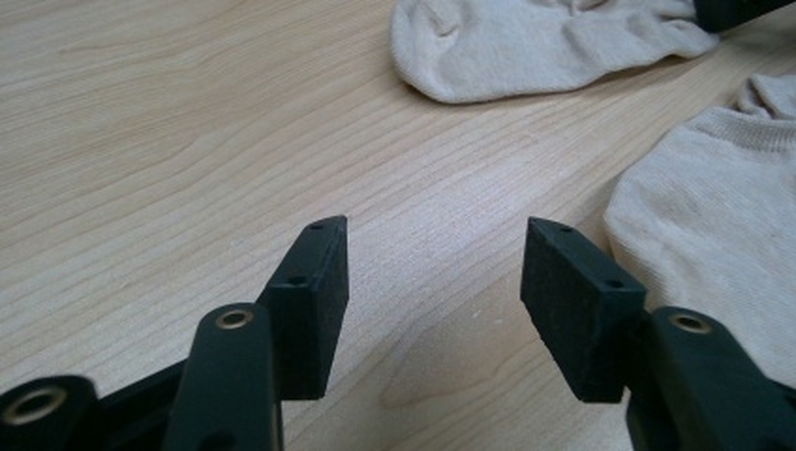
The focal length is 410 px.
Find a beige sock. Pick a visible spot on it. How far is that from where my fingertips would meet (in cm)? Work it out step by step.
Where the fingertips would meet: pixel (432, 252), depth ~ 11.4 cm
Beige sock: pixel (479, 49), depth ~ 20.5 cm
Ahead = object depth - fingertip depth = 20.5 - 11.4 = 9.1 cm
Right of the fingertips ~ 3.1 cm
Down from the fingertips ~ -9.6 cm
Total distance = sqrt(ahead**2 + right**2 + down**2) = sqrt(9.1**2 + 3.1**2 + (-9.6)**2) = 13.6 cm
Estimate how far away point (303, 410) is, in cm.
11.9
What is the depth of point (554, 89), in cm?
19.0
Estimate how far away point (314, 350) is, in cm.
7.4
